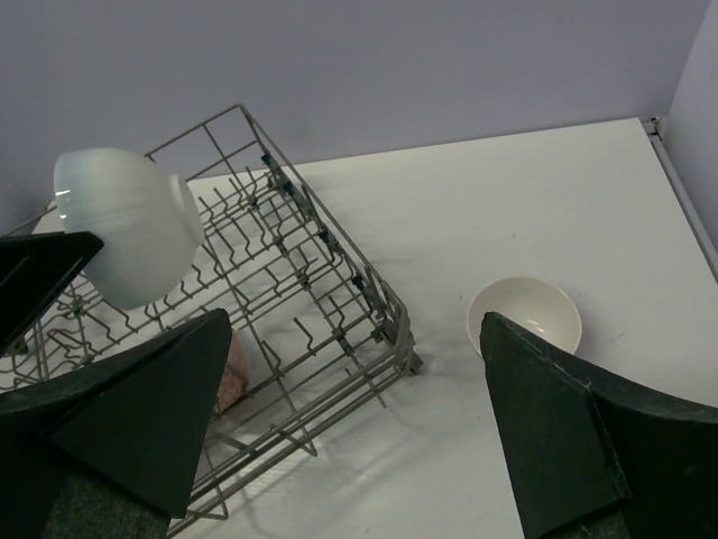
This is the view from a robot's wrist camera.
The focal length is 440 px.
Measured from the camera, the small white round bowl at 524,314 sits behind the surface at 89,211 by 23.9 centimetres.
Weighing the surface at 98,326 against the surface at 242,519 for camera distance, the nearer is the surface at 242,519.
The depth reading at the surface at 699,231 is 54.4 centimetres.
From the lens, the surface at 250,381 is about 55.5 centimetres away.
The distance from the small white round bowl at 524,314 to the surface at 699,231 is 25.7 centimetres.
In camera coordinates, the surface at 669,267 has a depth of 52.3 centimetres.
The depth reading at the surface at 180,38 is 59.4 centimetres.
